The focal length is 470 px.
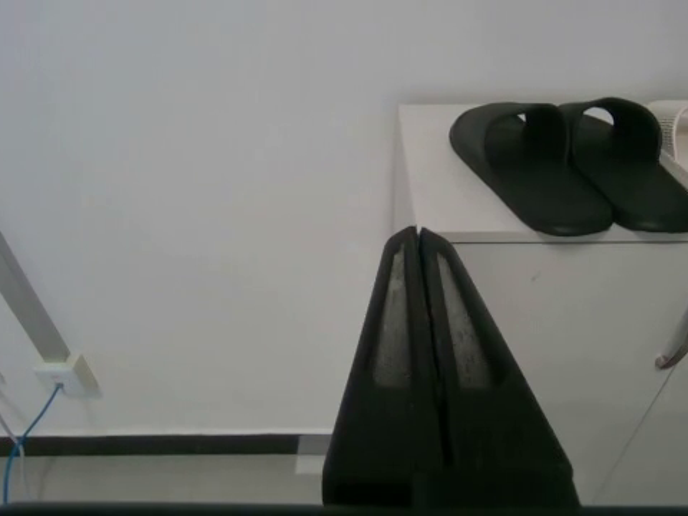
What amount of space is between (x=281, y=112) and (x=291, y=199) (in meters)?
0.102

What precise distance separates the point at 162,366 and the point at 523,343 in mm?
568

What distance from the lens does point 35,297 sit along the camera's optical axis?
0.646m

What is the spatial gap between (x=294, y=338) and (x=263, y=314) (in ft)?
0.203

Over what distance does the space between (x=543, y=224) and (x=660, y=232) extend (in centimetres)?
7.6

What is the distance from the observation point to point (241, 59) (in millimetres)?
467

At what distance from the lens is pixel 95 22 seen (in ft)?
1.485

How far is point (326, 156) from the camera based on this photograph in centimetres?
52.1

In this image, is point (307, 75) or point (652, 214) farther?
point (307, 75)

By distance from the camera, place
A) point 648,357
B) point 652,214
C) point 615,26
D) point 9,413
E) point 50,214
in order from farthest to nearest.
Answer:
point 9,413
point 50,214
point 615,26
point 648,357
point 652,214

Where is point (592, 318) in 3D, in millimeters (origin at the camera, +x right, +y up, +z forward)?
(180, -44, 327)

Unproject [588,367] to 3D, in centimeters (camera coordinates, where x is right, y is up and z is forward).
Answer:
(19.6, -8.8, 36.1)

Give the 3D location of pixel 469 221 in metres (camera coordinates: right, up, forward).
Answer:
(0.078, 0.023, 0.288)

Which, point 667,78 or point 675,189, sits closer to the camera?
point 675,189

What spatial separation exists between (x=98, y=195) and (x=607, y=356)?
1.801ft

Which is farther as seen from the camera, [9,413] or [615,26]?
[9,413]

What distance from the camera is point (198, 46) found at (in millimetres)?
461

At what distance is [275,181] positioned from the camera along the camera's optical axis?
54.0 cm

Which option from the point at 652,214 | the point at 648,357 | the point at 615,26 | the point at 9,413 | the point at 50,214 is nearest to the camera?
the point at 652,214

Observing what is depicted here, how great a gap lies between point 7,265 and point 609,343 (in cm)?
68.0

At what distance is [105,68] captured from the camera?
0.475 metres

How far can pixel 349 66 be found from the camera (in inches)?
18.44

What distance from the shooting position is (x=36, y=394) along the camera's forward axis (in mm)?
773
